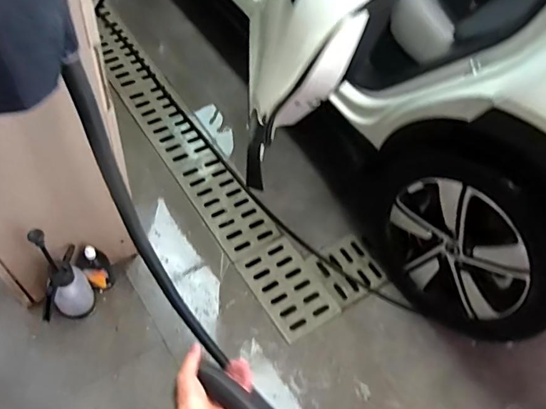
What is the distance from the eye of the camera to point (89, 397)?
4.318ft

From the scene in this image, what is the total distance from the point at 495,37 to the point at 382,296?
0.87 m

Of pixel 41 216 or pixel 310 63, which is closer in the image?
pixel 310 63

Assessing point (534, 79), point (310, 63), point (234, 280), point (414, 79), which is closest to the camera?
point (310, 63)

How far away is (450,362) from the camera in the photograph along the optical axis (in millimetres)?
1527

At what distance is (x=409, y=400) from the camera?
1515mm

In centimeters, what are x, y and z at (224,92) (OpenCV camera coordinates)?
(-27.7, -58.7, 248.6)

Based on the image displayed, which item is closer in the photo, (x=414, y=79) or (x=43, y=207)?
(x=43, y=207)

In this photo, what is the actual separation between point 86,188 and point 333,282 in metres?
0.95

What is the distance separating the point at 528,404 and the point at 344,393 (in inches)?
27.67

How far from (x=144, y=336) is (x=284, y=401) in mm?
520

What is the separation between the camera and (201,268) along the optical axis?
1.59 metres

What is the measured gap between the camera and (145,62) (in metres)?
2.09

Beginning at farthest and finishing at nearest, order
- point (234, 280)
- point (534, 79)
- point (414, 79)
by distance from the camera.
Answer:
point (234, 280), point (414, 79), point (534, 79)

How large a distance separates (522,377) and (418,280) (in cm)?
55.6

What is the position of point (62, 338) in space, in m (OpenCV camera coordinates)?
(-0.704, 0.447, 1.374)

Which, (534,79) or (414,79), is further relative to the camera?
(414,79)

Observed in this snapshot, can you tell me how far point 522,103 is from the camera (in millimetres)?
1076

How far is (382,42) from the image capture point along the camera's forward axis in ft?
5.23

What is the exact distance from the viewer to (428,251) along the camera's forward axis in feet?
5.06

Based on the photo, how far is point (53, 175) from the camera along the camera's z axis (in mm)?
1162

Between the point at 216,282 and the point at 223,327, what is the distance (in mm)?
193

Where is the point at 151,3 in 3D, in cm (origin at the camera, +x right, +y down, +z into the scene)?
(-65.6, -104.1, 244.0)
